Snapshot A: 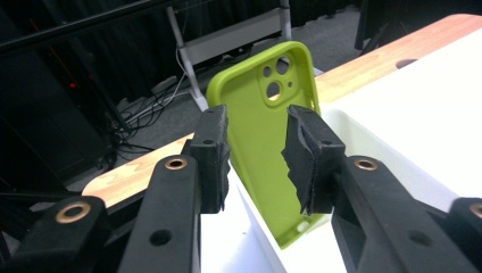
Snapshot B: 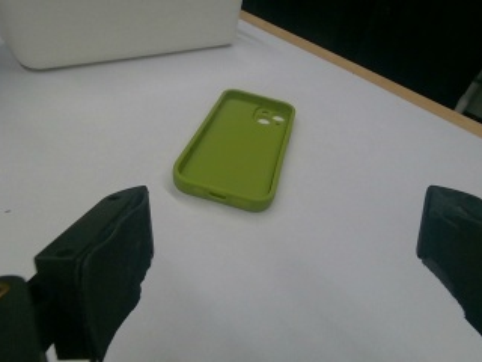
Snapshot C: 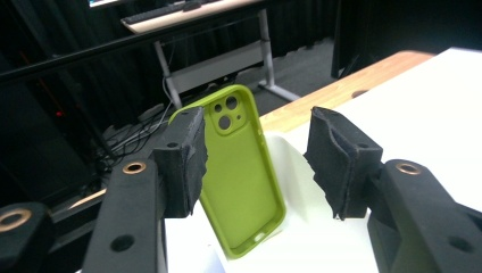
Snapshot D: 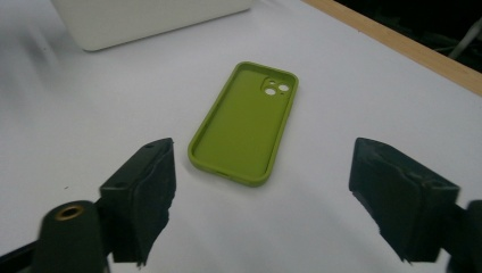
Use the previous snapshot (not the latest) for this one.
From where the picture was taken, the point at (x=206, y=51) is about 77.7 inches away.
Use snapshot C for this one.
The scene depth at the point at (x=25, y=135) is 42.2 inches.
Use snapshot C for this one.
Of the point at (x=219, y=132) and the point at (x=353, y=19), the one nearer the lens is the point at (x=219, y=132).
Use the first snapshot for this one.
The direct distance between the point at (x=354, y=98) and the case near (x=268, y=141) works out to 9.1 inches.
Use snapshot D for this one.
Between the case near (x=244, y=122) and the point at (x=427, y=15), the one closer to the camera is the case near (x=244, y=122).
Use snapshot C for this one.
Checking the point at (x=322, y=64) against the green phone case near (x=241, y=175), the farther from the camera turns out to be the point at (x=322, y=64).
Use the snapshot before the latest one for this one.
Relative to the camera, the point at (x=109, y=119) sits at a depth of 73.1 inches.
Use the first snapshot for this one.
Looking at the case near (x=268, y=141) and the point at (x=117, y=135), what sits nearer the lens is the case near (x=268, y=141).
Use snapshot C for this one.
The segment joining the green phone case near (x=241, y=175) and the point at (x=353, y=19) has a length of 56.6 inches.
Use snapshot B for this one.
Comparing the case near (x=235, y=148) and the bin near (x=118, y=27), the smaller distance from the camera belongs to the case.
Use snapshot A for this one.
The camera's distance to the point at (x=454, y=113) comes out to 11.5 inches.
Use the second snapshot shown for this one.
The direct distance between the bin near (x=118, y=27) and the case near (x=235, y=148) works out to 7.6 inches.
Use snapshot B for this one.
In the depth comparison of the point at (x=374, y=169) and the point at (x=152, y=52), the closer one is the point at (x=374, y=169).
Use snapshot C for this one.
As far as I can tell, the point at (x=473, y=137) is 12.5 inches from the camera.
